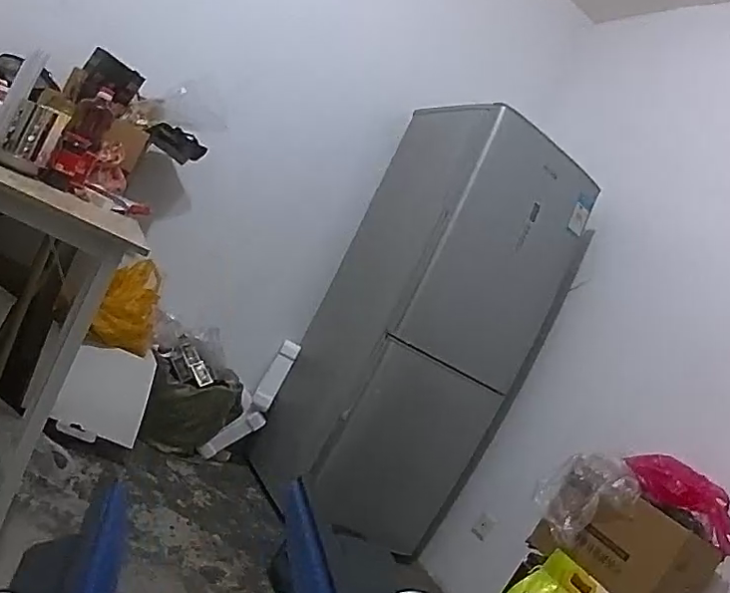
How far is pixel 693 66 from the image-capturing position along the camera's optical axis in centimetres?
223.4

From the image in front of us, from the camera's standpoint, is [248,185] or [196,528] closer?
[196,528]

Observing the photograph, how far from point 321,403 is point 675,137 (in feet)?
5.805

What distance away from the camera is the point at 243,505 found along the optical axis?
2001 mm

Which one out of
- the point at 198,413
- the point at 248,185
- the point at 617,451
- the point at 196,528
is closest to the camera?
the point at 196,528

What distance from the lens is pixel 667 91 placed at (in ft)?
7.619

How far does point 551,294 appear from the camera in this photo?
7.491 feet

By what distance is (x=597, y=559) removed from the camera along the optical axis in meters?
1.409

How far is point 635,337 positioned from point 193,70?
6.166 ft

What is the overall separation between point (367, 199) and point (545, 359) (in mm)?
964

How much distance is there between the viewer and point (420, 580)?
227.2 cm

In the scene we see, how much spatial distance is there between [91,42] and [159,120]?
44.7 cm

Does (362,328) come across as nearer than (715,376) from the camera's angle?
No

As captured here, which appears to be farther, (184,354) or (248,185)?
(248,185)

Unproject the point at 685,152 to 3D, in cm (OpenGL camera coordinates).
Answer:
(129.5, 56.7, -214.3)

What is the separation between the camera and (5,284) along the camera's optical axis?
5.084 feet

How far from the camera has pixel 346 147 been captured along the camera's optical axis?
246.8cm

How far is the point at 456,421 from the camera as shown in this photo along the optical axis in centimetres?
221.7

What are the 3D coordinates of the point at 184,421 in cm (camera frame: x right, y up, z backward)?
(-62.3, -43.7, -205.1)

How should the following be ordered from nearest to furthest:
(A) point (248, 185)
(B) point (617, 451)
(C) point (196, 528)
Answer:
1. (C) point (196, 528)
2. (B) point (617, 451)
3. (A) point (248, 185)

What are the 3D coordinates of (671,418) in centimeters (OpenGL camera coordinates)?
(101.1, -35.6, -177.8)

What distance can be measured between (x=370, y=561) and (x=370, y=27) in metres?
2.611

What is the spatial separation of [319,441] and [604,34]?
2.443 meters
